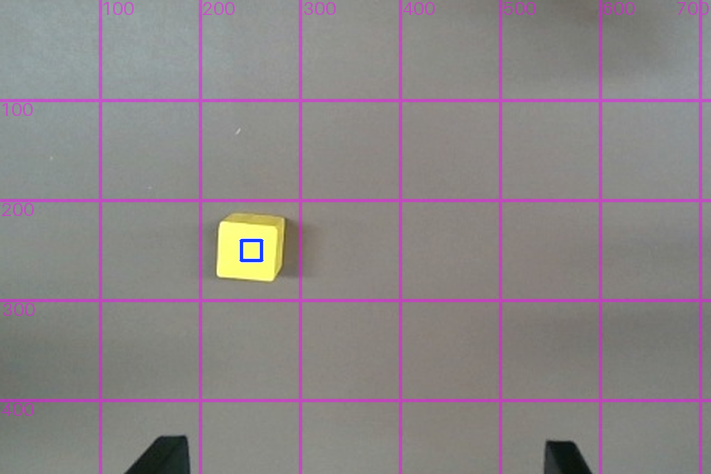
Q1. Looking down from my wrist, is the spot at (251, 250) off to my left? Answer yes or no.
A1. yes

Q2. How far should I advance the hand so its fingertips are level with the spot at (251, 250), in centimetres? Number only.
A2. 36.1

